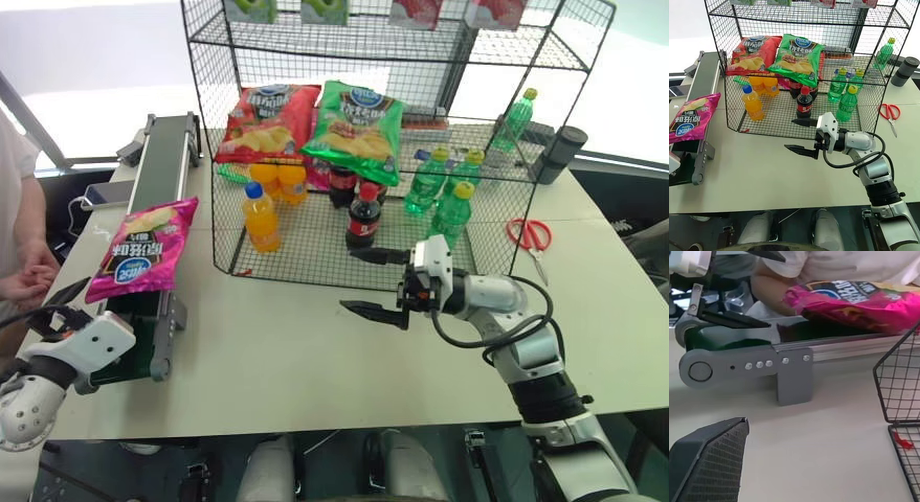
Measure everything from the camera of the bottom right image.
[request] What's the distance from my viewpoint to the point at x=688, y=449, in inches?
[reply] About 2.9 inches.
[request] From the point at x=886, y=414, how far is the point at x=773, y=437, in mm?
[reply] About 126 millimetres.
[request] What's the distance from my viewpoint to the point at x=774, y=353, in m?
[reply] About 0.389 metres.
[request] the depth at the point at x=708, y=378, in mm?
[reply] About 378 millimetres.
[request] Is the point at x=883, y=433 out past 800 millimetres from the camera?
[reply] No.
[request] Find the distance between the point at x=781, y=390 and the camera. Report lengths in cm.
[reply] About 41.0 centimetres.
